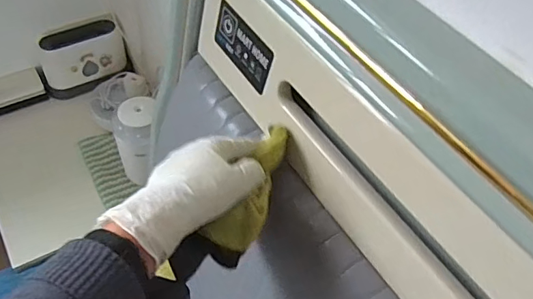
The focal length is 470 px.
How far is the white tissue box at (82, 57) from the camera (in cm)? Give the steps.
Edges: (40, 67), (124, 39)
Real span ≈ 20.8 cm
Span in pixels = √((124 - 40)² + (67 - 39)²) = 89 px
Depth = focal length · real span / span in pixels = 470 · 20.8 / 89 = 109.8 cm
